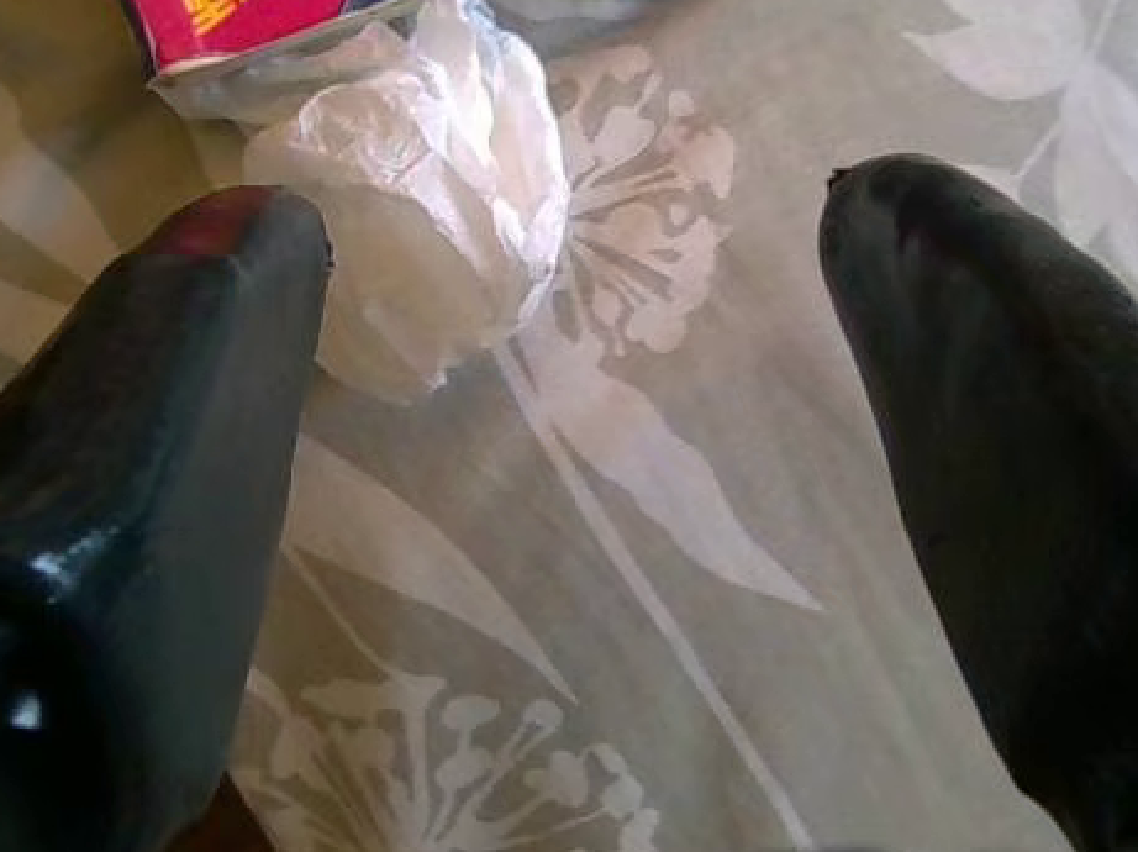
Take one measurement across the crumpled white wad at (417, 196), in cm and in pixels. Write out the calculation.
Actual span ≈ 4.1 cm
Edges: (336, 84), (515, 330)
Apparent span = √((515 − 336)² + (330 − 84)²) = 304 px
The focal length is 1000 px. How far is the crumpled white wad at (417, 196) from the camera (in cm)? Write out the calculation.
Depth = focal length × actual span ÷ apparent span = 1000 × 4.1 ÷ 304 = 13.5 cm
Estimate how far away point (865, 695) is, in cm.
17.6
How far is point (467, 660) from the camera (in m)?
0.163
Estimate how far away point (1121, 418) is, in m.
0.060
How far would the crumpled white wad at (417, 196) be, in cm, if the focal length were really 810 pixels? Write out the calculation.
Depth = focal length × actual span ÷ apparent span = 810 × 4.1 ÷ 304 = 10.9 cm
